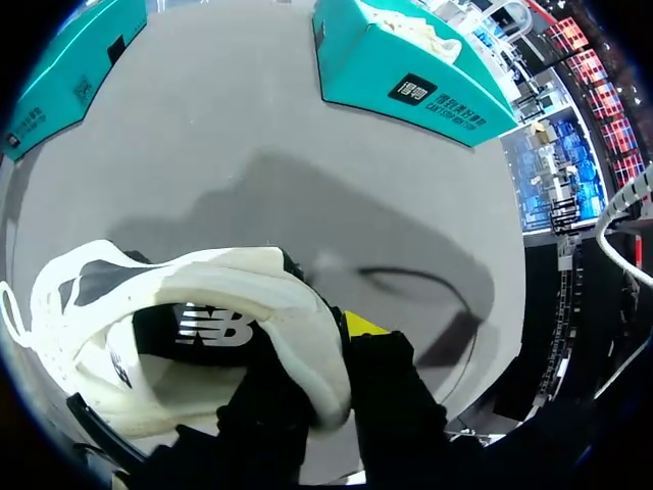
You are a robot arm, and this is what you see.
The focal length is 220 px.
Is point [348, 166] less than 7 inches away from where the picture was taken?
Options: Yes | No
No
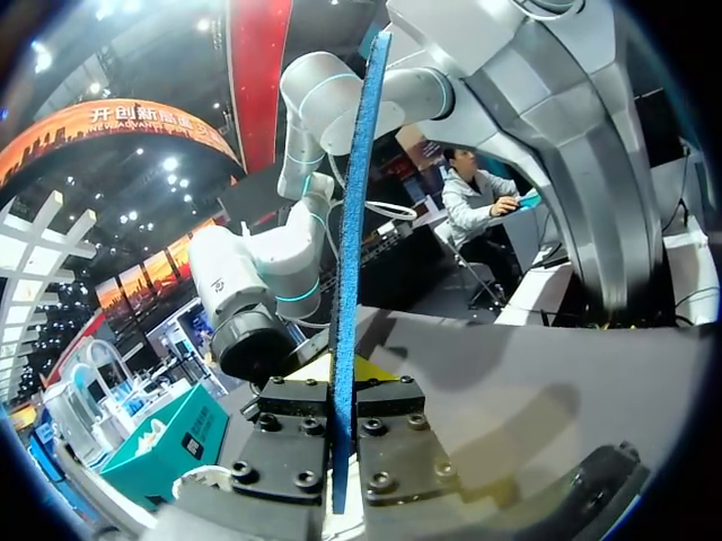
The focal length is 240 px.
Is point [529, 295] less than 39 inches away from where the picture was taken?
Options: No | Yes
Yes
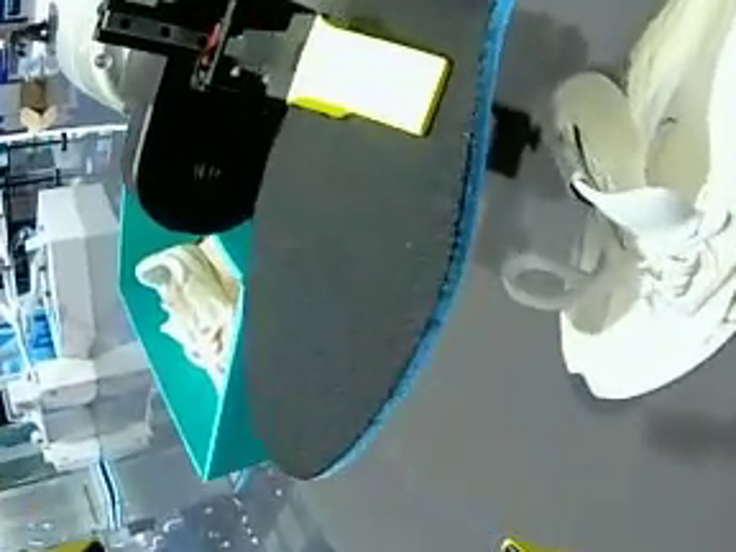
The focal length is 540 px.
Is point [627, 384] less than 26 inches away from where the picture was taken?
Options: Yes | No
Yes
